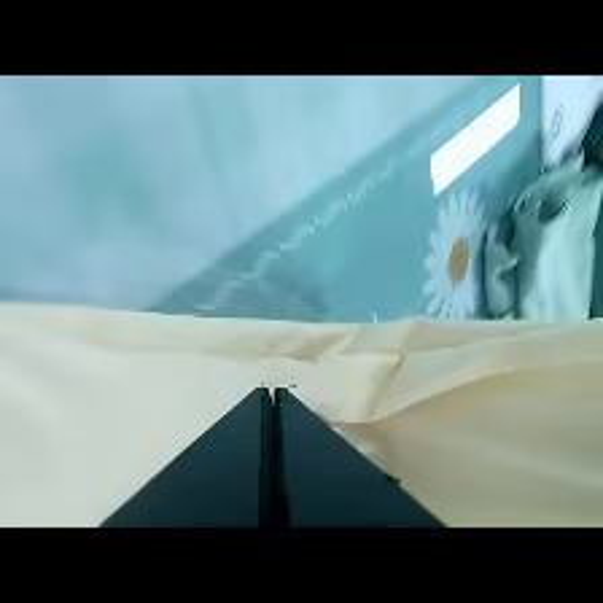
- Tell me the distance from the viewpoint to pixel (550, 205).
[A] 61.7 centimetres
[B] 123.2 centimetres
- A
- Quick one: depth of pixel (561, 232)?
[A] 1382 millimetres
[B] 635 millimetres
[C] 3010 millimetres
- B
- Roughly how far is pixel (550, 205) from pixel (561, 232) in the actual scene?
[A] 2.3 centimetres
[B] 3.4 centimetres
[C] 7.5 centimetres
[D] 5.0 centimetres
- B
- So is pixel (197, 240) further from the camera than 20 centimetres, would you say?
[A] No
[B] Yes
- B
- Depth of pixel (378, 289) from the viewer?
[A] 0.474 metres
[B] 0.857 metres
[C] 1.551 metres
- A
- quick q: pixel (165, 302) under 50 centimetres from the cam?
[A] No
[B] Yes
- B
